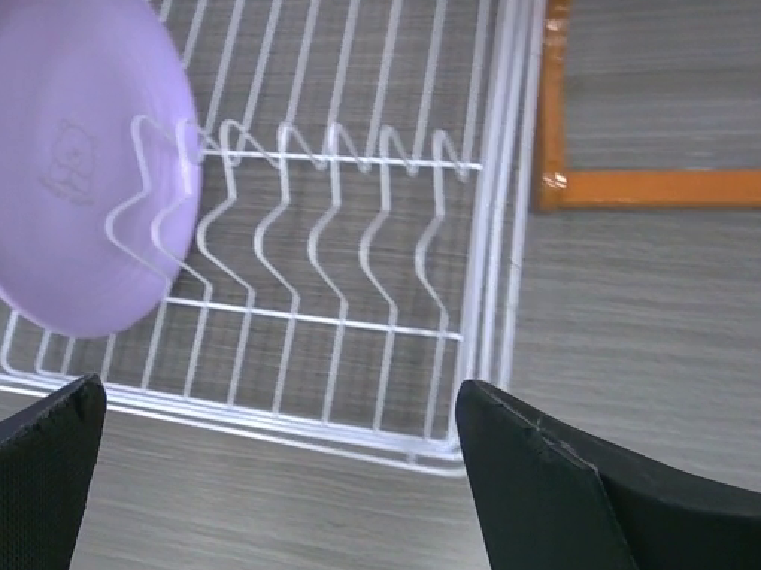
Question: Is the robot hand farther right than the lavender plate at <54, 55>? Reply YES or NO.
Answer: YES

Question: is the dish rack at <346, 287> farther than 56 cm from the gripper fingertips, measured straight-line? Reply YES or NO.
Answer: NO

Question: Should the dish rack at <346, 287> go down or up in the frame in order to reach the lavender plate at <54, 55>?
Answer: Up

